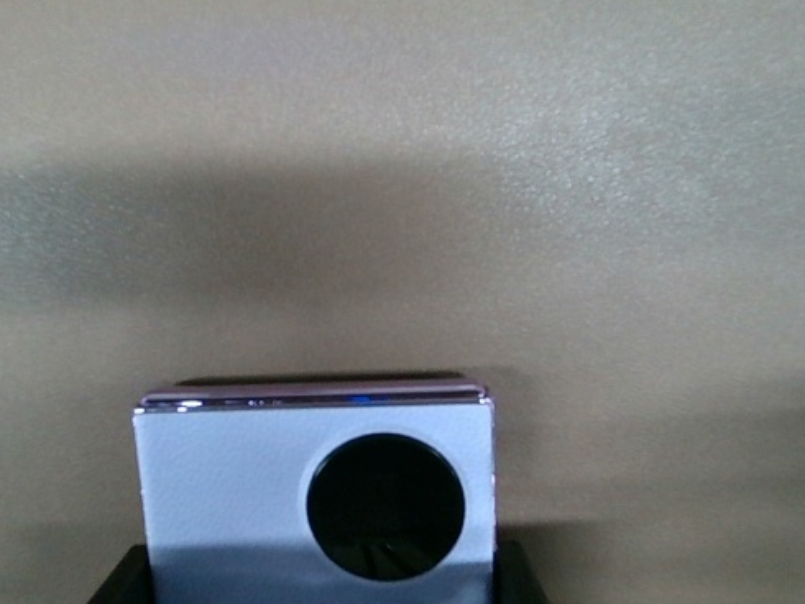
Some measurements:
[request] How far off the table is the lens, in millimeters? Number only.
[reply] 135
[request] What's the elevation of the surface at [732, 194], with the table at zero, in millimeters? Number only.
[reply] 0
